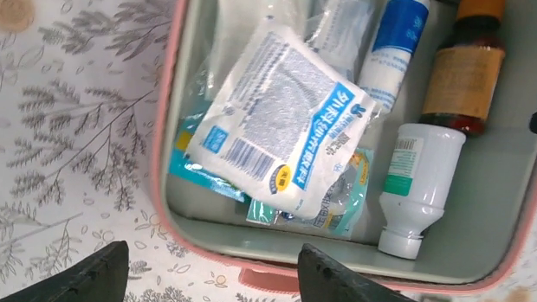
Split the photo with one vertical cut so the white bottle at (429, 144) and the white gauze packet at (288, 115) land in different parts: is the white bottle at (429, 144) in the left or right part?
right

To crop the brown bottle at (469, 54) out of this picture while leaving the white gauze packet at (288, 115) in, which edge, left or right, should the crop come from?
right

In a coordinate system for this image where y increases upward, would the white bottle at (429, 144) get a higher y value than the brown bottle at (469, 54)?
no

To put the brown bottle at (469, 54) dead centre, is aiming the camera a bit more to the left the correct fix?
no

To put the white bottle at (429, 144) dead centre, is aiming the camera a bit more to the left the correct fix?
no

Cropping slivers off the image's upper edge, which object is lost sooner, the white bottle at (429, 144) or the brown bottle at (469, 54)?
the brown bottle

